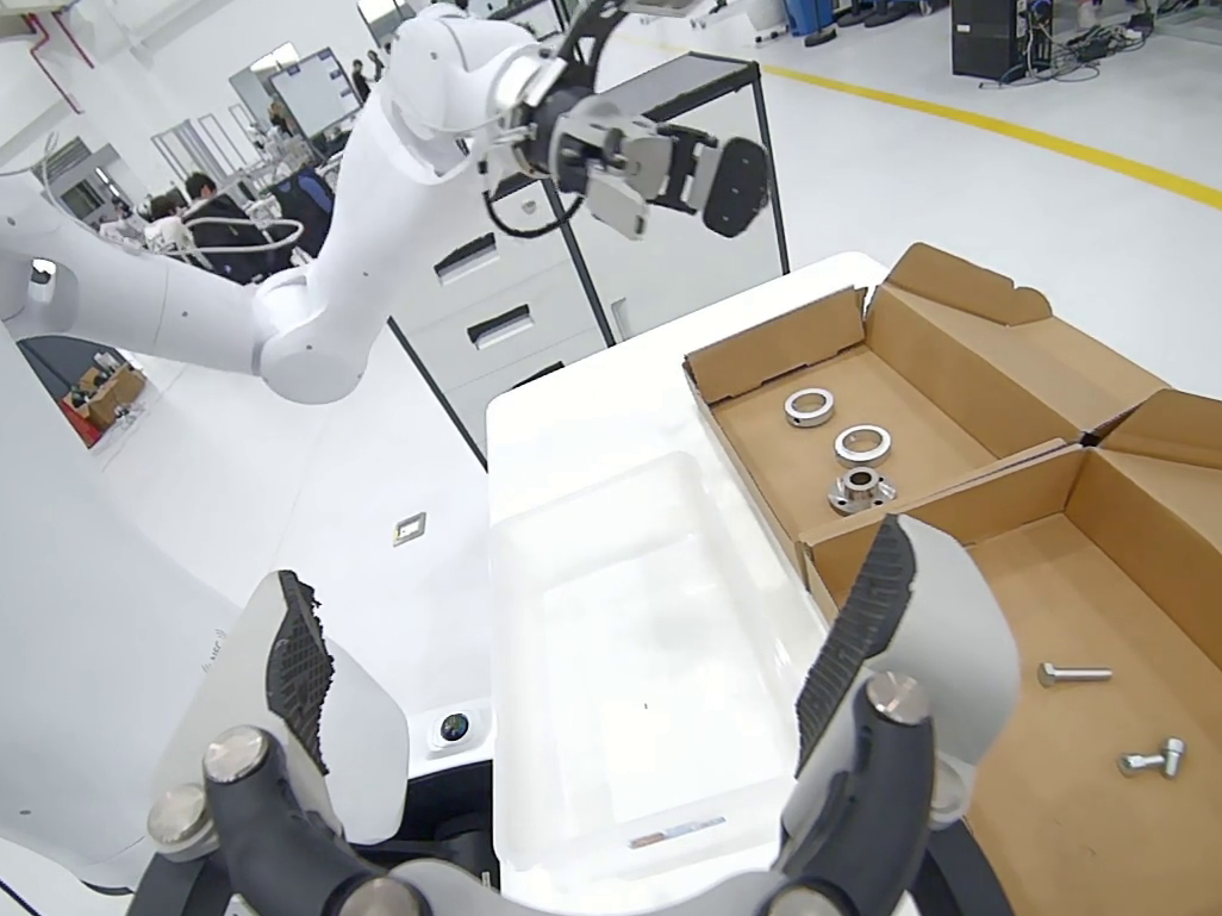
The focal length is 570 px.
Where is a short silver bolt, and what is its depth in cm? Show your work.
Location: (1049, 675)
Opposite edges: (1037, 674), (1113, 674)
Size in the image = 1113 - 1037 = 76 px
True size: about 4.7 cm
Distance from the camera = focal length * true size / size in the image = 570 * 4.7 / 76 = 35.2 cm
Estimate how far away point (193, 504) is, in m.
2.970
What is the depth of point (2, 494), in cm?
30.5
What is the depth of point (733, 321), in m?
0.794
